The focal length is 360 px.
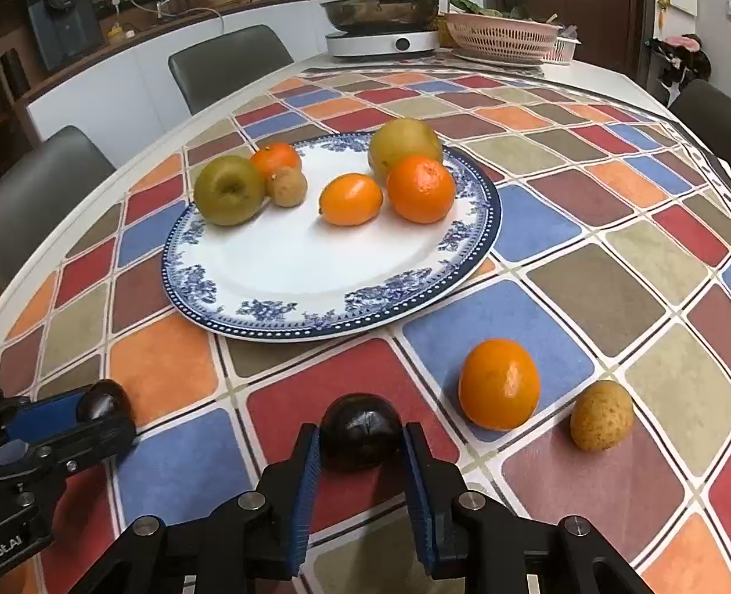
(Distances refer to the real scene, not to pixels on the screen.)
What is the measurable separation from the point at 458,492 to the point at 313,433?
0.050 m

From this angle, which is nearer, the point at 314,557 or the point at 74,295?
the point at 314,557

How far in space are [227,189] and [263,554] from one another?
0.669 feet

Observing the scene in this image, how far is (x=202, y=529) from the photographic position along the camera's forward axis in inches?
2.52

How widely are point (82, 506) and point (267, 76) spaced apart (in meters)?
0.800

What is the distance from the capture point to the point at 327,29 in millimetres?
1552

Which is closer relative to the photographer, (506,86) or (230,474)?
(230,474)

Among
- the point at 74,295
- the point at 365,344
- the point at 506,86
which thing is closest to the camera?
the point at 365,344

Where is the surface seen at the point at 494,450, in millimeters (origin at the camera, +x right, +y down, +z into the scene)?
(48, 56, 117)

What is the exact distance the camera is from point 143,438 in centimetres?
13.4

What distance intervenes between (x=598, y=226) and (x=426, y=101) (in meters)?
0.273

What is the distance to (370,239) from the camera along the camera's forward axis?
7.96 inches

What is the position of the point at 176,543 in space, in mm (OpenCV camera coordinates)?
(-43, 54, 58)

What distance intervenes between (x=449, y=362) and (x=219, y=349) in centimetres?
10.9

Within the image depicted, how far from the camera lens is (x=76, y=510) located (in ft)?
0.353

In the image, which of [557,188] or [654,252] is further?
[557,188]

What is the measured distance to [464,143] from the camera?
0.942 feet

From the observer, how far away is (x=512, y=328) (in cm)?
15.4

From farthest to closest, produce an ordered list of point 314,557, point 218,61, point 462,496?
1. point 218,61
2. point 314,557
3. point 462,496

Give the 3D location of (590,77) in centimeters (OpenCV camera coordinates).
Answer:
(48.4, -49.7, 55.9)

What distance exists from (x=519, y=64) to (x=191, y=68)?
70.5 centimetres

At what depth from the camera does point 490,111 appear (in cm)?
34.9

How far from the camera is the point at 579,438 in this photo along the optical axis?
0.346 feet
